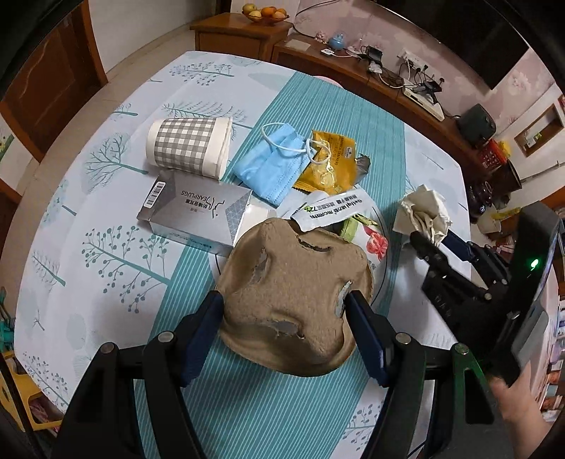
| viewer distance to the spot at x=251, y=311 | 10.0 centimetres |
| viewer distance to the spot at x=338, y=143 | 22.7 centimetres |
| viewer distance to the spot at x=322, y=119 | 27.9 centimetres |
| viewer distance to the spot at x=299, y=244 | 11.4 centimetres |
